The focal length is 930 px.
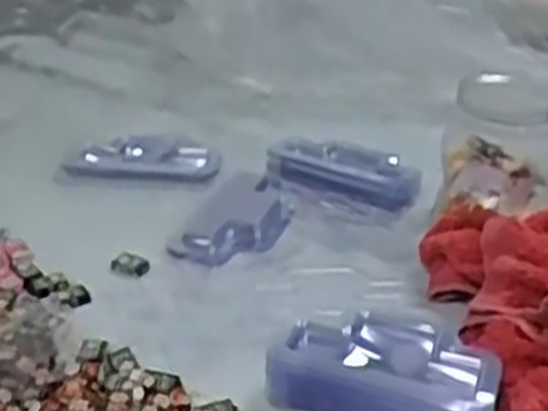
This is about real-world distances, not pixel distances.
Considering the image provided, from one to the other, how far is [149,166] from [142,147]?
0.023 meters

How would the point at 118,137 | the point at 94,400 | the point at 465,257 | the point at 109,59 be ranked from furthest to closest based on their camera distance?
the point at 109,59, the point at 118,137, the point at 465,257, the point at 94,400

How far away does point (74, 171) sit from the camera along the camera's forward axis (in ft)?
2.746

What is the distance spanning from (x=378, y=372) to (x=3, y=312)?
26.9 cm

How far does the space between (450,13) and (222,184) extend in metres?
0.314

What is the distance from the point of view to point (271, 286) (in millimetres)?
692

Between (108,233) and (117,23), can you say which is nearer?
(108,233)

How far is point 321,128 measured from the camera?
99.2cm

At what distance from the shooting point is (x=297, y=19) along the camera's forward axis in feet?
3.313

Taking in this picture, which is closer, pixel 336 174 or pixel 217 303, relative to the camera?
pixel 217 303

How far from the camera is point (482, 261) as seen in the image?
65.6 cm

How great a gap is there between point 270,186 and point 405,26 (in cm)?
25.6

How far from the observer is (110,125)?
35.22 inches

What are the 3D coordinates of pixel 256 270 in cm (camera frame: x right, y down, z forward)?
(-1.3, 4.9, 71.1)

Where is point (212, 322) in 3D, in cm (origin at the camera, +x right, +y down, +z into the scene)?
(-4.3, 8.2, 65.1)

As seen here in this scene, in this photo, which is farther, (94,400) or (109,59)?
(109,59)

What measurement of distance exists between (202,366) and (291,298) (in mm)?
95

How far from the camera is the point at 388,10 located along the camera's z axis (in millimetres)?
938

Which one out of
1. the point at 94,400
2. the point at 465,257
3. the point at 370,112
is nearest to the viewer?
the point at 94,400

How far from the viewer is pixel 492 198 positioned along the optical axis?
728 millimetres

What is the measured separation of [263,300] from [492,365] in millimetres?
184

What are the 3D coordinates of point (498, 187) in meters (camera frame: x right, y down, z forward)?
(0.178, -0.014, 0.733)

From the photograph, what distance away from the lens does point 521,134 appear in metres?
0.768
